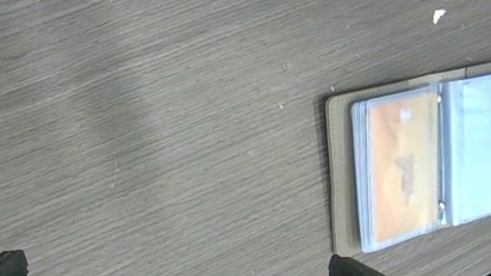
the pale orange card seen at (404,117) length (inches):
3.4
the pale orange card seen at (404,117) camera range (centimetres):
30.7
